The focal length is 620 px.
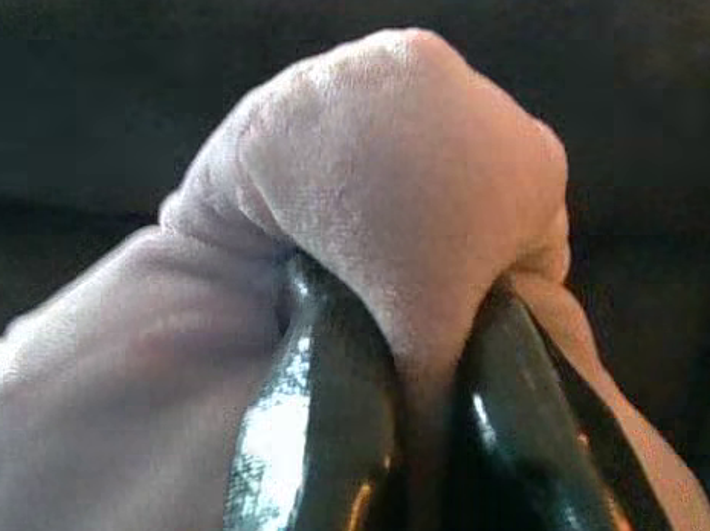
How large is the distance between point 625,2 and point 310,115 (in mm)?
380

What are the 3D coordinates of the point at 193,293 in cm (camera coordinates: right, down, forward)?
(-2.7, 0.5, 9.9)

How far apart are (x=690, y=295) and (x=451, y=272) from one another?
0.425 meters

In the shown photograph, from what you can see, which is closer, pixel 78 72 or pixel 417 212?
pixel 417 212

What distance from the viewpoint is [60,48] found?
434 millimetres

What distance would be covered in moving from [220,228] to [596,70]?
13.83 inches

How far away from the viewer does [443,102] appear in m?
0.075

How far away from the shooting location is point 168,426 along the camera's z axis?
89 mm

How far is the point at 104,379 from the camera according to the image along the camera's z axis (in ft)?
0.299

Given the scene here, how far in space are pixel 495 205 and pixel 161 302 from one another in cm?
5.6

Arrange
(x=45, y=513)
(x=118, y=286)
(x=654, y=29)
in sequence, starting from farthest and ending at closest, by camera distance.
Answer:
(x=654, y=29) > (x=118, y=286) > (x=45, y=513)

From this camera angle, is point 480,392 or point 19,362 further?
point 19,362

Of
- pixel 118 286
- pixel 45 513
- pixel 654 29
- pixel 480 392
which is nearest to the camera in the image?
pixel 480 392

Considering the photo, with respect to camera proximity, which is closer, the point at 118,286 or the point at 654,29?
the point at 118,286

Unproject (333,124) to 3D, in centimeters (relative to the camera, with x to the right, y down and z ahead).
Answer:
(-0.3, -1.8, 7.6)

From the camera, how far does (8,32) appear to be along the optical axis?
1.457 feet

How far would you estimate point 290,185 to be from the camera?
0.079 m

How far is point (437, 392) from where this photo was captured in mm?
67

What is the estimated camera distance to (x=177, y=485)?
0.080m

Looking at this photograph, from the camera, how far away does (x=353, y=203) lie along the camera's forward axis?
7.2 centimetres

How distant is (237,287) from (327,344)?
0.039m

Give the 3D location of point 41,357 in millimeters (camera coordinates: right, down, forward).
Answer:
(-50, 15, 95)

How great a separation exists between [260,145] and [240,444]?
0.129ft
